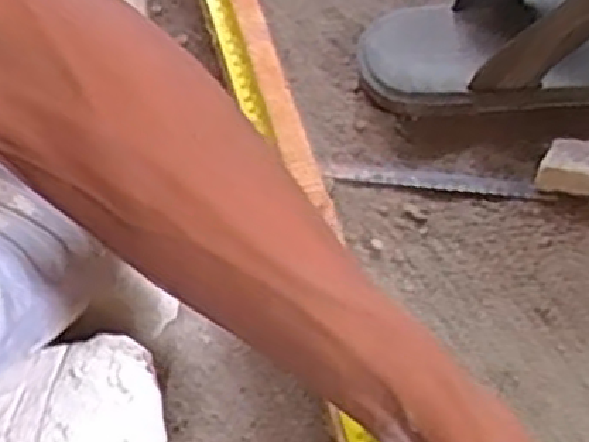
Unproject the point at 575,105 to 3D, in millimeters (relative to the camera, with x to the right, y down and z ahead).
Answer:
(184, -76, 607)

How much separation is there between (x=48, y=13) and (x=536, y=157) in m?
0.375

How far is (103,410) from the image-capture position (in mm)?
444

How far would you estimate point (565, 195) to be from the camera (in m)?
0.575

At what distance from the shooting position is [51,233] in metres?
0.453

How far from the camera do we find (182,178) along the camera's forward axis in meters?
0.307

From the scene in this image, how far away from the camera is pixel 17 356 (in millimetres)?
458

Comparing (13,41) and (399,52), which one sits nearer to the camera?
(13,41)

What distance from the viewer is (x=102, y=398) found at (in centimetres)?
44.7

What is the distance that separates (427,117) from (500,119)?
0.158 ft

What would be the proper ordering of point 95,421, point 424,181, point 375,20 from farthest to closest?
1. point 375,20
2. point 424,181
3. point 95,421

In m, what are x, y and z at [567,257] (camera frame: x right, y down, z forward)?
(0.164, 0.022, 0.556)

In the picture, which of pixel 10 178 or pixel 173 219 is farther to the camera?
pixel 10 178

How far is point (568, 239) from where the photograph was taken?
562mm

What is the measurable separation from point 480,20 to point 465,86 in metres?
0.059

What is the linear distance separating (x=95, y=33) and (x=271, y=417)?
11.01 inches

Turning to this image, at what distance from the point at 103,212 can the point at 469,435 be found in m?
0.149

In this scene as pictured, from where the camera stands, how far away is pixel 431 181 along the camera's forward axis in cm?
59.3

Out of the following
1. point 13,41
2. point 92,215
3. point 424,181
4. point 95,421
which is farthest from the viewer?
point 424,181

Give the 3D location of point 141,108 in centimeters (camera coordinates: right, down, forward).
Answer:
(-4.9, -3.7, 30.4)

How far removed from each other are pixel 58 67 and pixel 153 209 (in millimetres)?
55

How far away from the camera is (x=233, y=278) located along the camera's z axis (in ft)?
1.048

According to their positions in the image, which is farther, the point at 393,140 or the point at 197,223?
the point at 393,140
